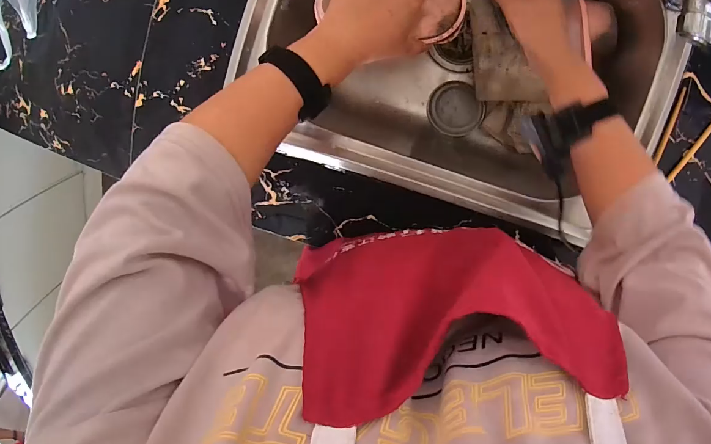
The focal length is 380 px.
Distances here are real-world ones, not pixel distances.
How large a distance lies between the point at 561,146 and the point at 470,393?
248 millimetres

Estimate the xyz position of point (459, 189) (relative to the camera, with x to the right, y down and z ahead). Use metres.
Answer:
(0.110, -0.035, 0.388)

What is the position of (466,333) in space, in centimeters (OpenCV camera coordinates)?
(6.2, 6.4, 20.1)

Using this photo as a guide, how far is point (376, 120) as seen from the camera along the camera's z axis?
571 millimetres

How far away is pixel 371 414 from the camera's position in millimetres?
157

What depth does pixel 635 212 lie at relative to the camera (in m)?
0.233

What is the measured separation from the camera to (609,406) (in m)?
0.133

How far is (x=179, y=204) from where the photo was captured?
0.215m

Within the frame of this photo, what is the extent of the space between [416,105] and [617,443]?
20.20 inches

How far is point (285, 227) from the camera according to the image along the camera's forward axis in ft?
1.492

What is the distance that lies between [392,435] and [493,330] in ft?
0.275

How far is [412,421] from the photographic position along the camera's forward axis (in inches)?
6.45

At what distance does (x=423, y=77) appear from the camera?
53.5 cm

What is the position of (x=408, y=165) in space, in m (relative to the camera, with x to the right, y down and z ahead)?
(0.056, -0.060, 0.394)

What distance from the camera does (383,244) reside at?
0.327 meters
